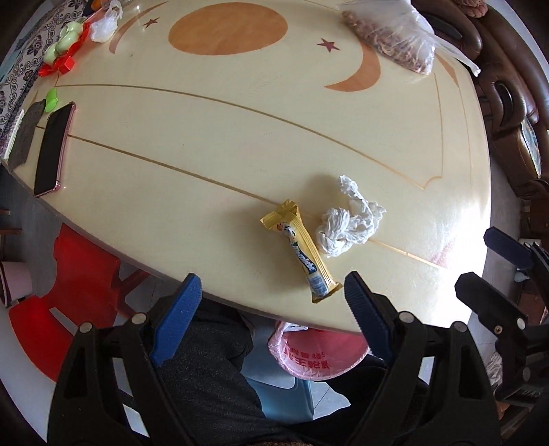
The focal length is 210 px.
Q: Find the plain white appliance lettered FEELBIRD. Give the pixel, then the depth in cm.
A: I don't see a plain white appliance lettered FEELBIRD.
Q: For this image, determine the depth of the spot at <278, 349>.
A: The depth is 40.0 centimetres.
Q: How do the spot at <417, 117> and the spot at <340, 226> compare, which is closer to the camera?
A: The closer one is the spot at <340, 226>.
